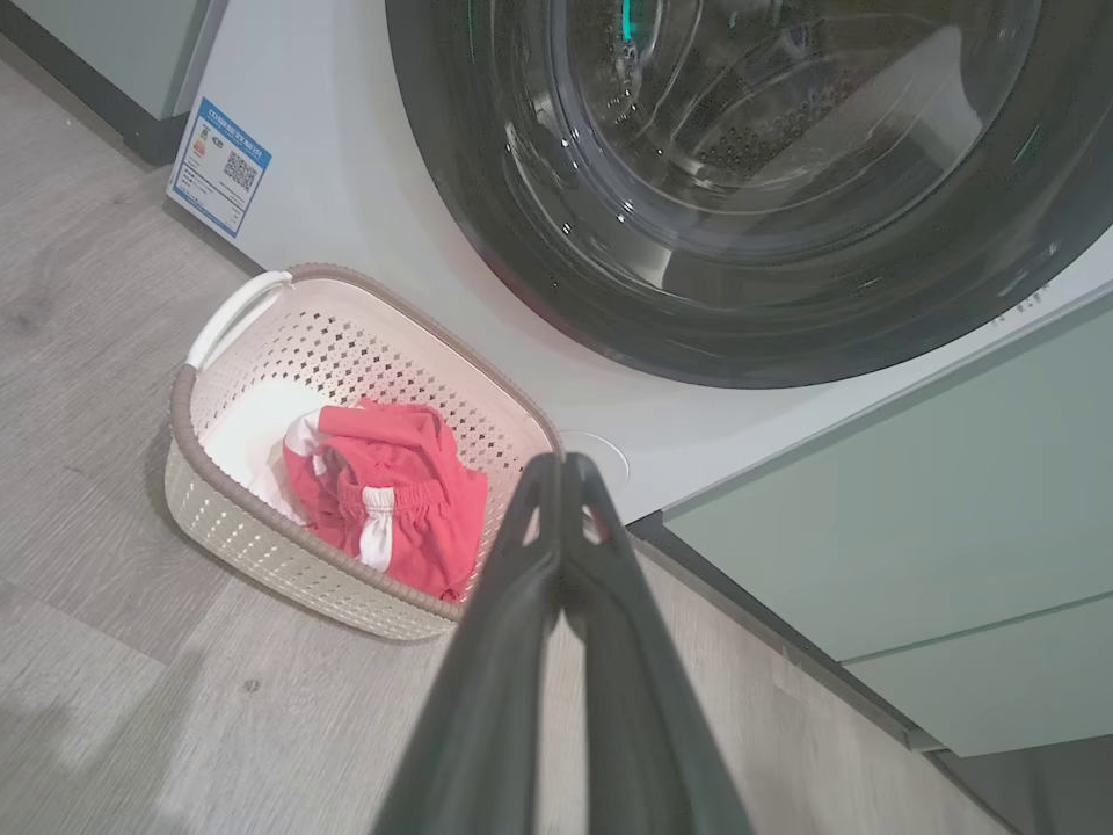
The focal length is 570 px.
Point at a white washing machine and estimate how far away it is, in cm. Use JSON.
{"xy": [730, 207], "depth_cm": 45.7}
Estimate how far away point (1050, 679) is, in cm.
80.9
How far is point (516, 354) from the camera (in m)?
0.573
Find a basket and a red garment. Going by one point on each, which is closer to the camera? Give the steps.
Basket: pixel (313, 343), depth ≈ 52.3 cm
Red garment: pixel (385, 488), depth ≈ 44.1 cm
Compare the depths: 44.1 < 52.3
Closer to the camera: red garment
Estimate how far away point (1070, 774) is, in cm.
100.1
